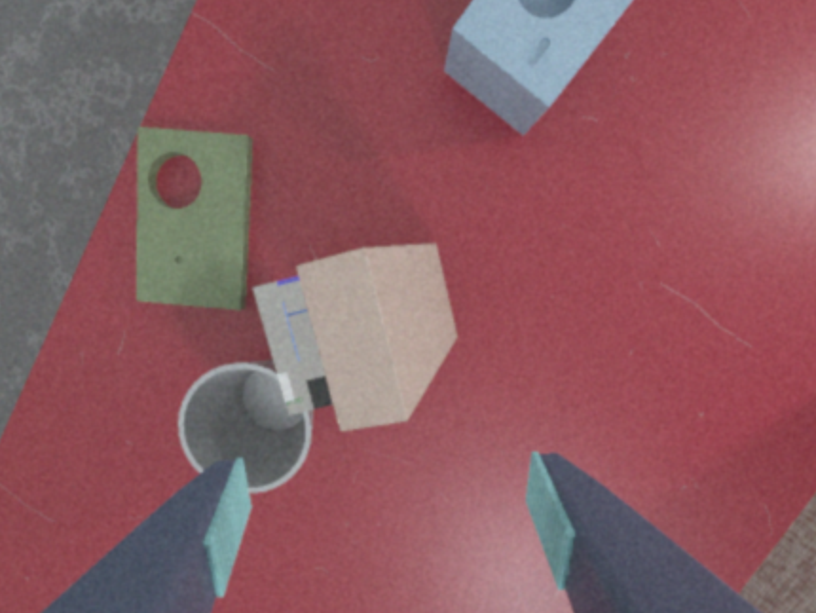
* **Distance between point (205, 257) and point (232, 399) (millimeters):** 103
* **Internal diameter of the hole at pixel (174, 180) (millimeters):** 38
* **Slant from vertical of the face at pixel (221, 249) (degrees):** 90
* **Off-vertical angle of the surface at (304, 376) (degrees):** 90
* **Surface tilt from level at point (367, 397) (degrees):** 12
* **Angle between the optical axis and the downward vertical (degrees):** 4
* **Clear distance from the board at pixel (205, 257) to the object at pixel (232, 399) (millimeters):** 39
